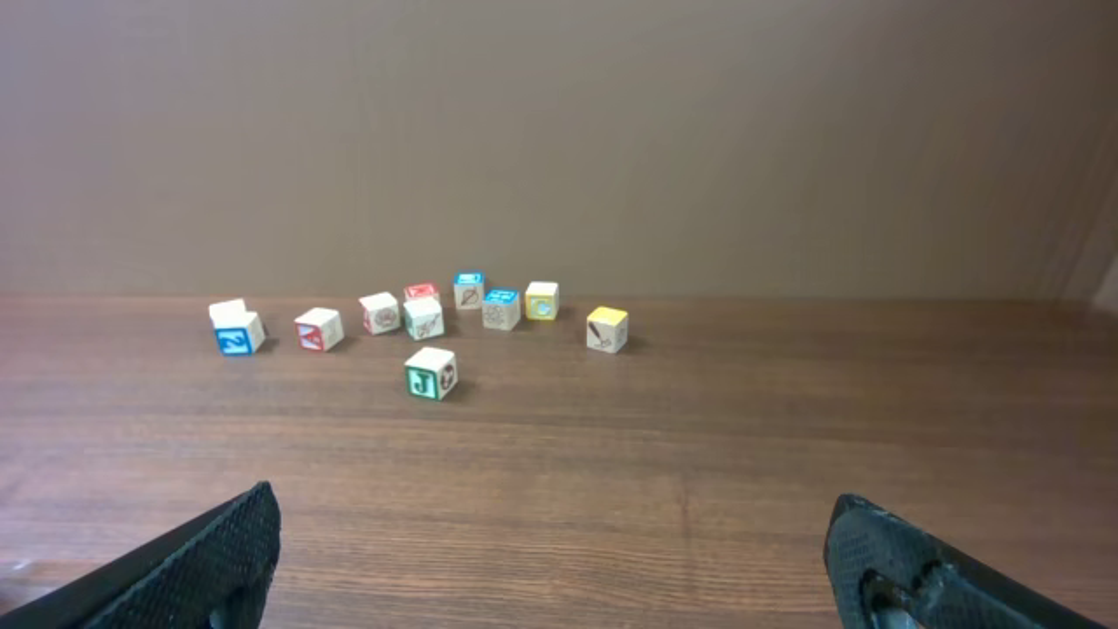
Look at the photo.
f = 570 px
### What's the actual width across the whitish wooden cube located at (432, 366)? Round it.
roughly 4 cm

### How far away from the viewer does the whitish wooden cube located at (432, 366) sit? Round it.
It's 45 cm away.

